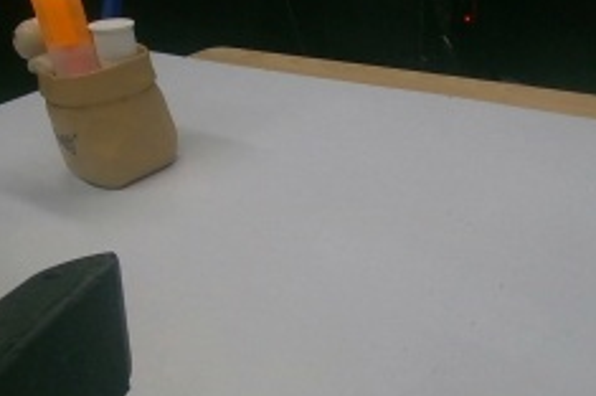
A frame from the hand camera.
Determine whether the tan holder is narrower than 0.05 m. No
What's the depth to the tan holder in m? Approx. 0.35 m
